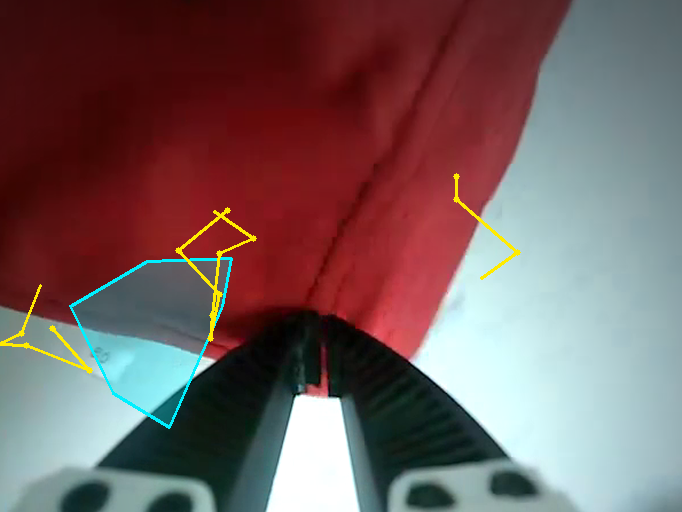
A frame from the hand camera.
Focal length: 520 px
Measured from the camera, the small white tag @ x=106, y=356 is 15 cm away.
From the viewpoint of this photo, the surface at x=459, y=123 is 13 cm away.
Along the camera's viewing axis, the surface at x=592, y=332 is 16 cm out.
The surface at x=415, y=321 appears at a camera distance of 15 cm.
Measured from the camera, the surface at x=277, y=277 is 14 cm away.
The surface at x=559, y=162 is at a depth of 14 cm.
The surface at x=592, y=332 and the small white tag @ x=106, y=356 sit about 14 cm from each other.
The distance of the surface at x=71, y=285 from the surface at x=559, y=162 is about 14 cm.
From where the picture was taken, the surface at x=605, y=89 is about 14 cm away.
